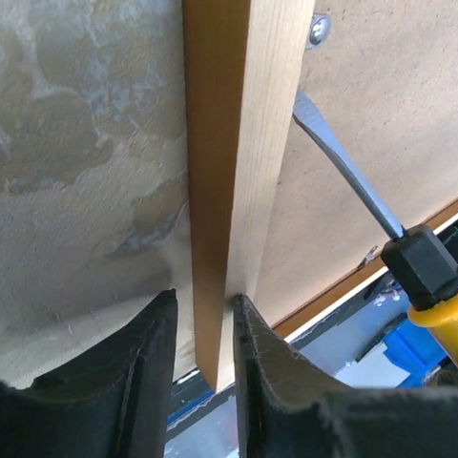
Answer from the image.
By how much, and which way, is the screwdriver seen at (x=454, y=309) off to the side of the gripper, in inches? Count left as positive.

-2.4

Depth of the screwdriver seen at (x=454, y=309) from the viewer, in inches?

3.7

